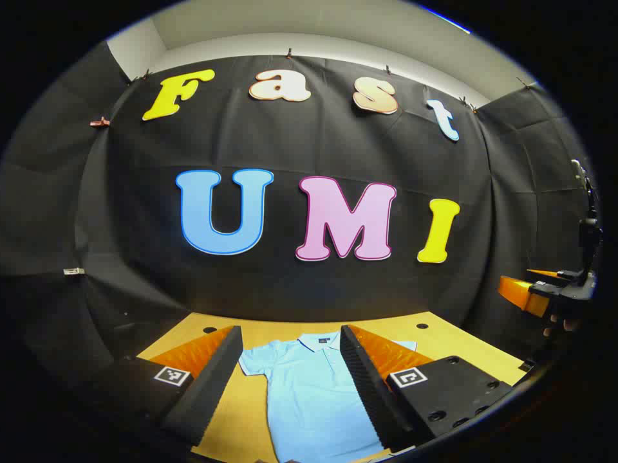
Tell me if point [188, 161] is beyond 30 cm from the camera. Answer yes or no. yes
In this image, which is closer: the light blue polo shirt @ [310, 392] or the wooden table @ [442, 331]? the light blue polo shirt
Which of these two is further from the camera: point [456, 286], point [427, 332]? point [456, 286]
Find the depth of point [123, 219]. 55.8 cm
How far is point [349, 246] from where the picture was taken? 69.9 cm
Is it point [271, 112] or point [455, 285] that's closer to the camera? point [271, 112]
If you measured straight from the wooden table @ [442, 331] to the light blue polo shirt @ [310, 392] with a ruler, what would you get? 58.2 cm
